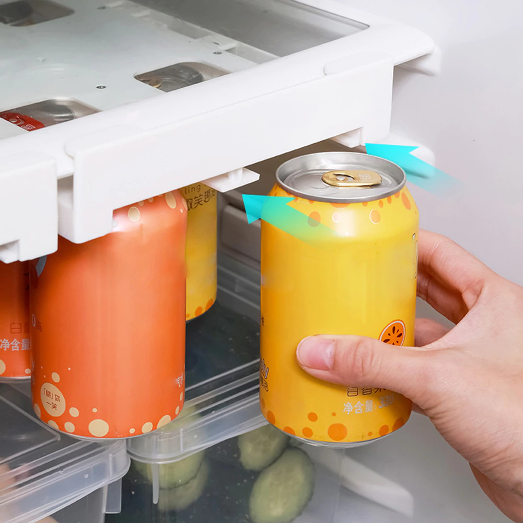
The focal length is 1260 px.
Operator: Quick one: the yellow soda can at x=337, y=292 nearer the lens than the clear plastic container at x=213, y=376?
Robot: Yes.
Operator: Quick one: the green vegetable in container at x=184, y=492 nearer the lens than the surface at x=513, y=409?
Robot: No.
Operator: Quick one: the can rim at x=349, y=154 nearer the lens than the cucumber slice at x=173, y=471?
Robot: Yes.
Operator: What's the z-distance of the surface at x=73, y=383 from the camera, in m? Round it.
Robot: It's 0.53 metres away.
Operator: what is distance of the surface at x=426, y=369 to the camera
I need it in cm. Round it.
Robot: About 53 centimetres.
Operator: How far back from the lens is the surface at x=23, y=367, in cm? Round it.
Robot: It's roughly 60 centimetres from the lens.
